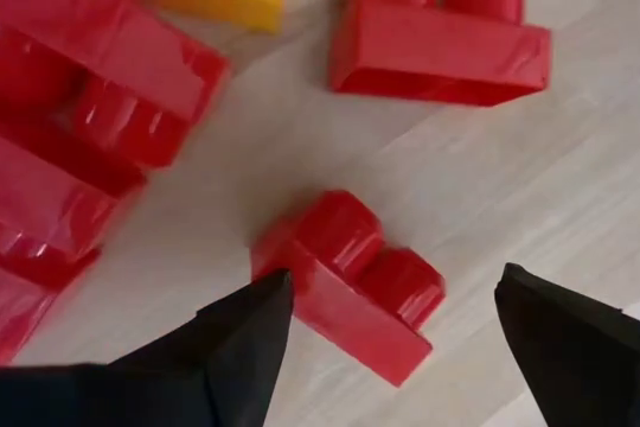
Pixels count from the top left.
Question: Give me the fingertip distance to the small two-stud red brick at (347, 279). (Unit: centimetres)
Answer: 1.7

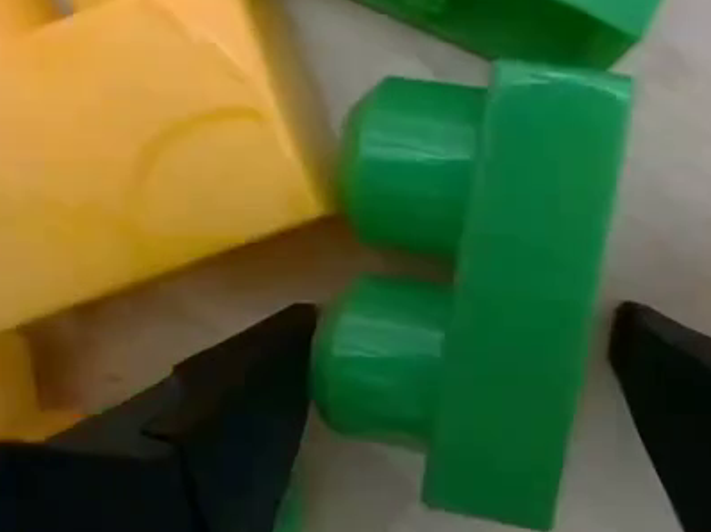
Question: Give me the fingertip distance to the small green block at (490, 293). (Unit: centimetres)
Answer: 2.8

